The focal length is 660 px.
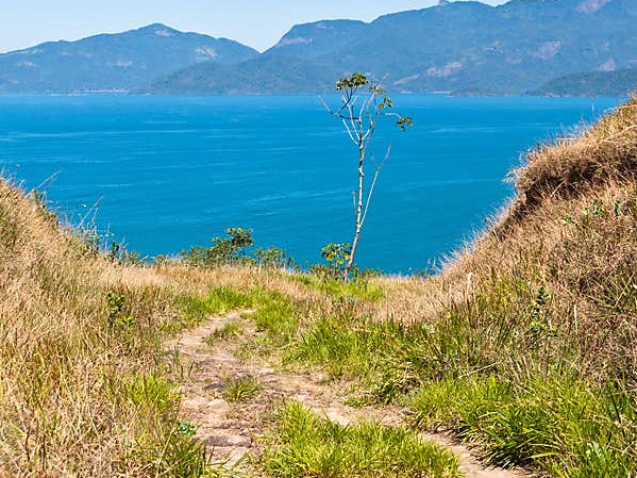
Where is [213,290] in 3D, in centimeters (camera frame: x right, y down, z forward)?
(-201, 97, 1269)

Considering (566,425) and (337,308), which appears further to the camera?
(337,308)

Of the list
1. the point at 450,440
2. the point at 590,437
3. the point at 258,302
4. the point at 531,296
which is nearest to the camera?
the point at 590,437

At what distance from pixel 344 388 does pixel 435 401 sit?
139 centimetres

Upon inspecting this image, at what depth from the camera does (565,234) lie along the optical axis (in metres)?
8.45

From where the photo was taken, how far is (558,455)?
4.67 metres

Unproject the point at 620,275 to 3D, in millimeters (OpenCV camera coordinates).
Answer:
(3031, 360, 6666)

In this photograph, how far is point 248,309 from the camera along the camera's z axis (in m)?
12.1

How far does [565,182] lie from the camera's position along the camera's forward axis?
11249mm

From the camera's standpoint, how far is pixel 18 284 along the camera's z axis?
23.0 feet

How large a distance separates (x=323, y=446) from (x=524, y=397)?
1.74m

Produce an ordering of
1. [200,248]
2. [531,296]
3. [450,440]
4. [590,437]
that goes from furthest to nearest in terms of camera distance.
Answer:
[200,248] > [531,296] > [450,440] > [590,437]

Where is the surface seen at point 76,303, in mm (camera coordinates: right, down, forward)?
(-2997, 799, 8201)

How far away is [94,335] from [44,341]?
1234 mm

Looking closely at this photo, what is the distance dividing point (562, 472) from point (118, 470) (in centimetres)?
289

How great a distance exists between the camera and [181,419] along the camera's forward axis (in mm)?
5761

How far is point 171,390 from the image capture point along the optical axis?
6.31 metres

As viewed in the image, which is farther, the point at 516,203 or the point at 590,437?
the point at 516,203

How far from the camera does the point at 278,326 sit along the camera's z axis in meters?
10.3

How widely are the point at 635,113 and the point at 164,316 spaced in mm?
7949

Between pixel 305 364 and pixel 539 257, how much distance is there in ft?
10.7

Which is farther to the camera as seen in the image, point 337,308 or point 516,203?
point 516,203

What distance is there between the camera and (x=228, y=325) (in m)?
10.5
